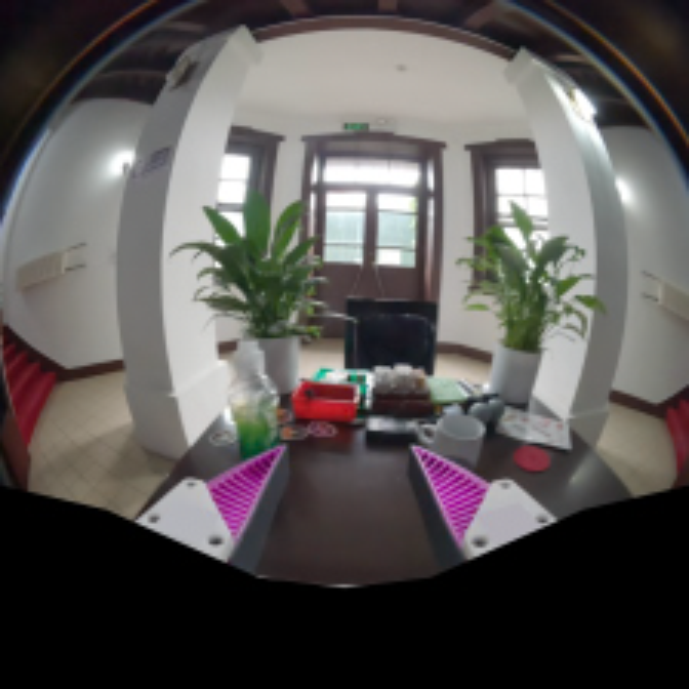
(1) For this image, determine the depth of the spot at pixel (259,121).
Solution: 292 cm
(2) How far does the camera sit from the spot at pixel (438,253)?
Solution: 338 cm
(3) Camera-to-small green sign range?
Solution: 294 cm
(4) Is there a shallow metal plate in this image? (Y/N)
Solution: N
